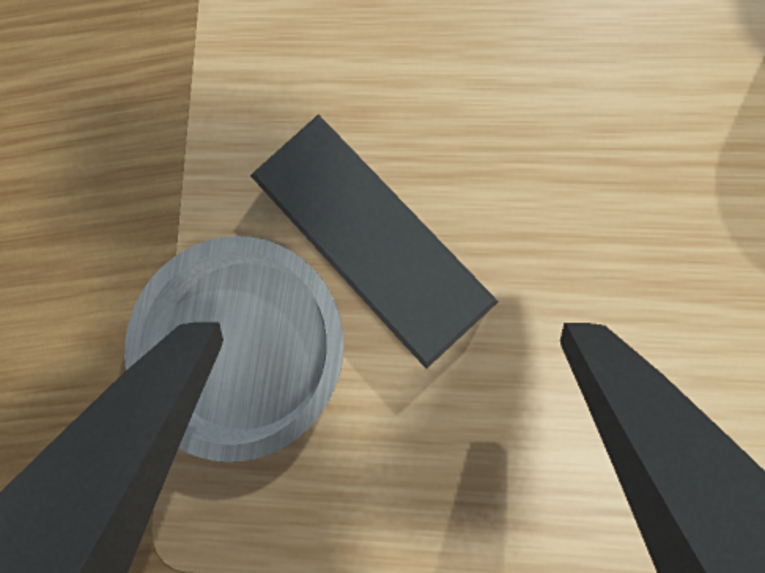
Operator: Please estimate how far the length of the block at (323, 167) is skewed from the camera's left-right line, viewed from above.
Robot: approx. 47°
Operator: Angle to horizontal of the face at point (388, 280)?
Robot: approx. 0°
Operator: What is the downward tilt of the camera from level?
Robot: approx. 84°
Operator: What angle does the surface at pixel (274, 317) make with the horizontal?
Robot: approx. 0°
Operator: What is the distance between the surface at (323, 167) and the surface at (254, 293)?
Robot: approx. 1.6 inches
